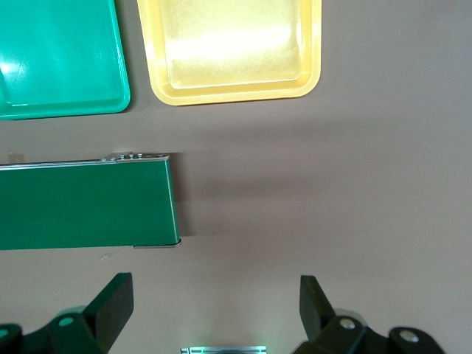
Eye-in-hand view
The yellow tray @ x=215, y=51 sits 39.3 cm from the gripper's fingertips.
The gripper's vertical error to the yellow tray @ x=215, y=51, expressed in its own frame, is 22.8 cm up.
